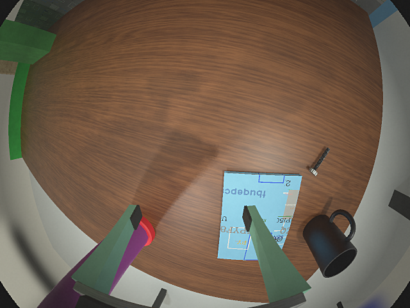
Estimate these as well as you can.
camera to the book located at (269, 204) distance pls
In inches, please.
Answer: ~9 in
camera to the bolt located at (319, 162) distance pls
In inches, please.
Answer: ~8 in
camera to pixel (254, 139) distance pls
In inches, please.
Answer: ~9 in
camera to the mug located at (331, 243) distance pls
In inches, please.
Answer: ~6 in
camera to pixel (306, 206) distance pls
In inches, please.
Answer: ~9 in
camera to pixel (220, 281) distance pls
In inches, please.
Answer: ~12 in
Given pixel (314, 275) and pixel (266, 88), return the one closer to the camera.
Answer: pixel (266, 88)
